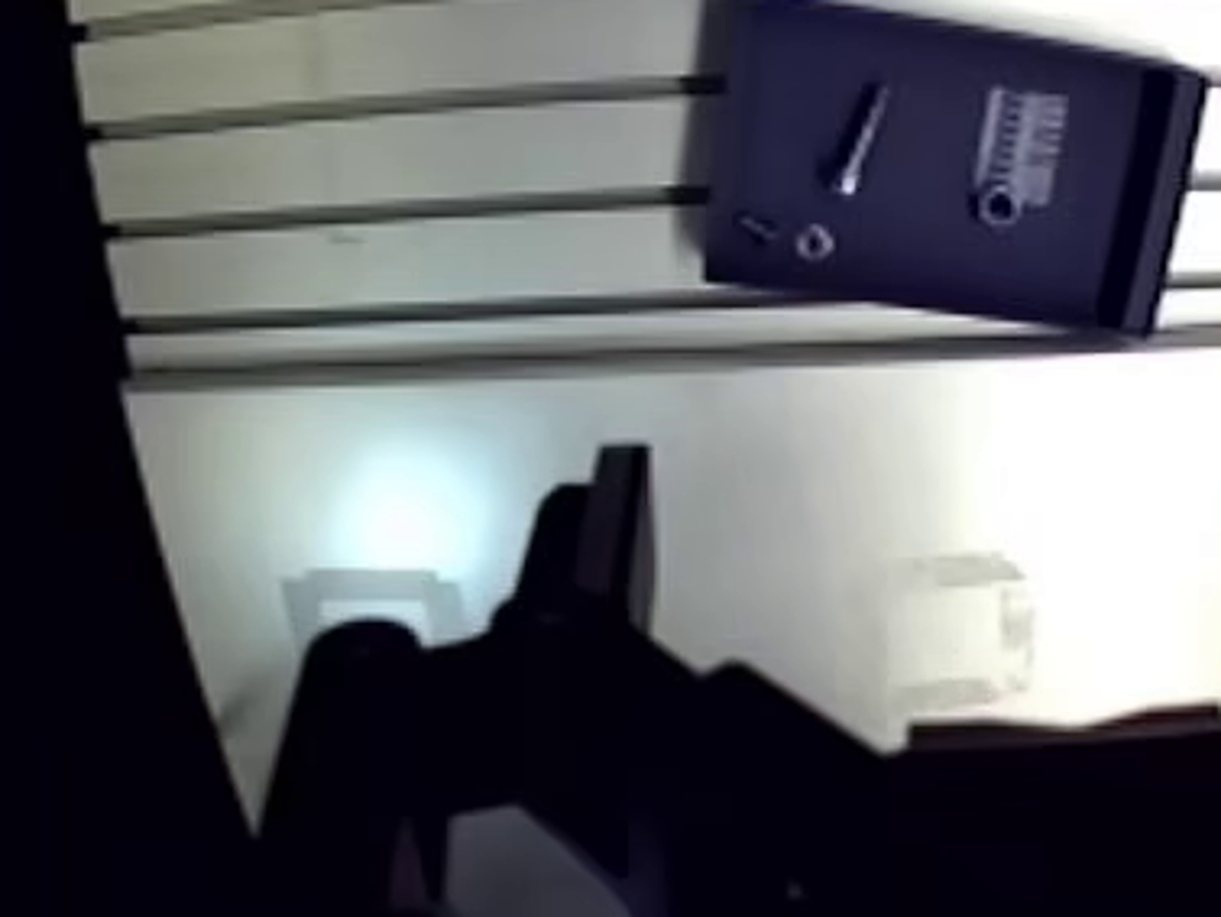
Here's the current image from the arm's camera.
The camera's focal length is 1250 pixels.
Q1. How far into the scene is the tray at pixel x=1144, y=189, counting from the camera, in mm? Answer in JSON.
A1. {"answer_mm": 537}

Q2. Distance from the tray at pixel x=1144, y=189 to the bolt at pixel x=853, y=134, in mm? Answer in JSON.
A2. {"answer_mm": 134}

Q3. The tray at pixel x=1144, y=189: how long, in mm? Answer in JSON.
A3. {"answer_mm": 211}

Q4. Is the breadth of the tray at pixel x=1144, y=189 smaller than 320 mm? Answer in JSON.
A4. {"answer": true}

Q5. Find the depth of the single slotted table at pixel x=344, y=24. I need it in mm. Answer in JSON.
A5. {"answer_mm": 526}

Q6. The bolt at pixel x=853, y=134 is how far from the camera, in mm? Answer in JSON.
A6. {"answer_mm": 538}

